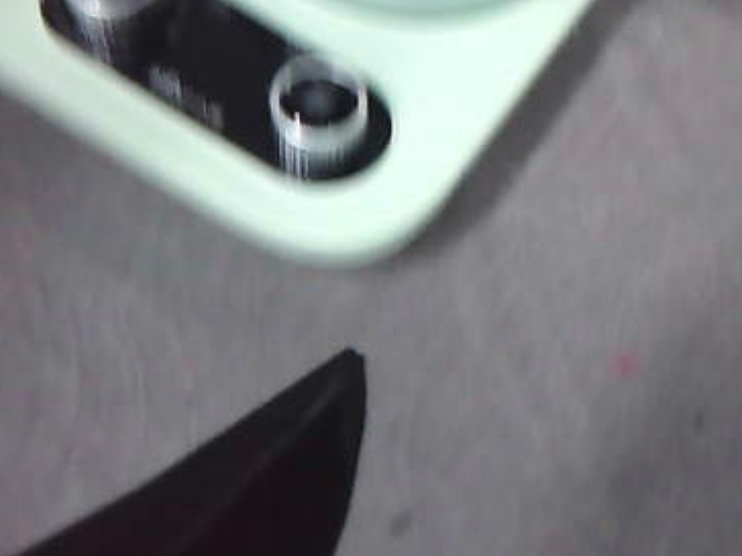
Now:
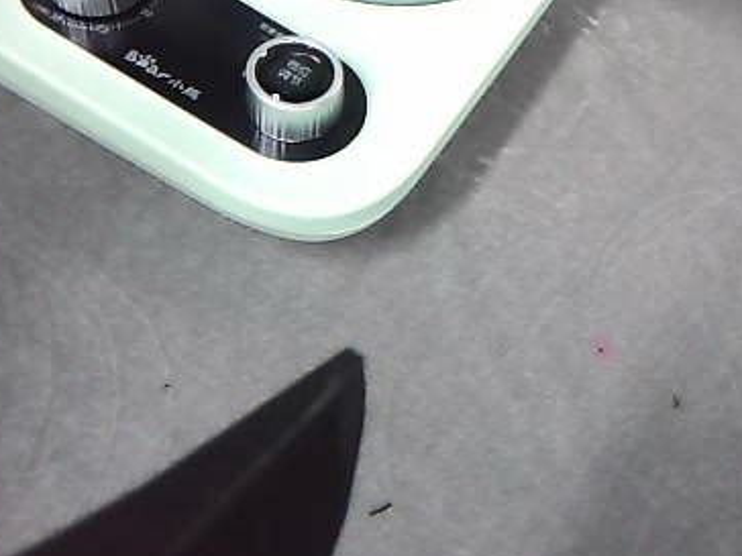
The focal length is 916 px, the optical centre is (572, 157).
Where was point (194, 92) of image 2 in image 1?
[216, 110]
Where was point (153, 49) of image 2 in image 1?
[175, 68]
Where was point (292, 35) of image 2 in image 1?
[316, 53]
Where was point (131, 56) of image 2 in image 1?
[153, 74]
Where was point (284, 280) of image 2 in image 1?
[308, 294]
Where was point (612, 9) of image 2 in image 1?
[646, 9]
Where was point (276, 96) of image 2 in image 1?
[298, 117]
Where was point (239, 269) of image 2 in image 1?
[264, 284]
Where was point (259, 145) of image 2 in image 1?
[282, 168]
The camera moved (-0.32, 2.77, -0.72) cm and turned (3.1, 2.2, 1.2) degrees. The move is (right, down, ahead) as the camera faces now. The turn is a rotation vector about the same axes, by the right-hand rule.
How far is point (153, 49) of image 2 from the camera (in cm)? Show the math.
Match in image 1: (175, 68)
Lens distortion: small
With the camera's turn undone = (175, 68) rotated by (-3.1, -2.2, -1.2) degrees = (133, 125)
Parallax in y = 125 - 49 = 76 px
Pixels from centre = 125 - 157 = -32 px
Depth = (focal length × move down - pixels from centre × move ahead) / parallax = (916 × 2.77 - (-32) × (-0.72)) / 76 = (2537.32 - 23.04) / 76 = 2514.28 / 76 = 33.1 cm
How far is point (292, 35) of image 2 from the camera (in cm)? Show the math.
Match in image 1: (316, 53)
Lens distortion: small
With the camera's turn undone = (316, 53) rotated by (-3.1, -2.2, -1.2) degrees = (277, 108)
Parallax in y = 108 - 35 = 73 px
Pixels from centre = 108 - 157 = -49 px
Depth = (focal length × move down - pixels from centre × move ahead) / parallax = (916 × 2.77 - (-49) × (-0.72)) / 73 = (2537.32 - 35.28) / 73 = 2502.04 / 73 = 34.3 cm
